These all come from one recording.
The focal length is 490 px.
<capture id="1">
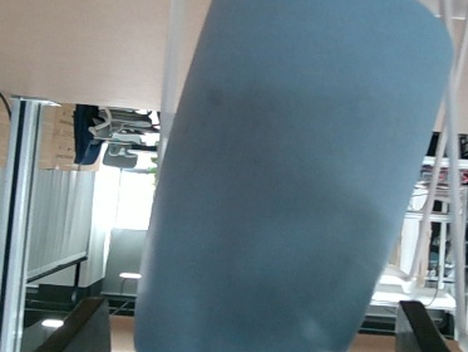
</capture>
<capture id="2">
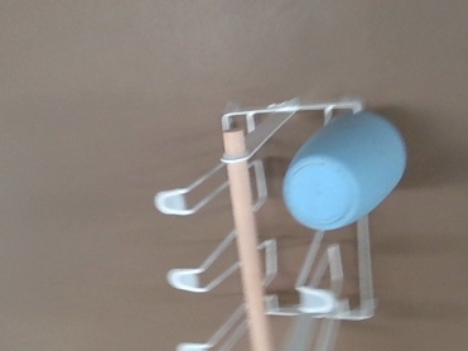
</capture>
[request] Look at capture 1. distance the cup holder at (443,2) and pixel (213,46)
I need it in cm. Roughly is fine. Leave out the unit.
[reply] 12
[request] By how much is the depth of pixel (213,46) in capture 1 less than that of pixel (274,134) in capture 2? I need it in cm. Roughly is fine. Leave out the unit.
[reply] 37
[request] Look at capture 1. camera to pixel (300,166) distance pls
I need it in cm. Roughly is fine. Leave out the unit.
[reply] 12
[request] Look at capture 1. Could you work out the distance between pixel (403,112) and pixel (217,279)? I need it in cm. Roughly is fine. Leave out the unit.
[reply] 6
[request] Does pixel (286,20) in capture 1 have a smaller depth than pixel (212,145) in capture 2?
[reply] Yes.
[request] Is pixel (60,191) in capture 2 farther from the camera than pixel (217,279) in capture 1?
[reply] Yes.
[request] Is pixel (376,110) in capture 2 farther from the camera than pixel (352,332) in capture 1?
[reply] Yes.
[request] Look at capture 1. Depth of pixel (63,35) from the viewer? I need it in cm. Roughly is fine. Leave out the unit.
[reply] 42
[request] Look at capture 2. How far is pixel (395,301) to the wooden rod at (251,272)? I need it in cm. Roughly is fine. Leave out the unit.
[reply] 23
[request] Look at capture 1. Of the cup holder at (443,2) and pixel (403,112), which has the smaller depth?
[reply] pixel (403,112)
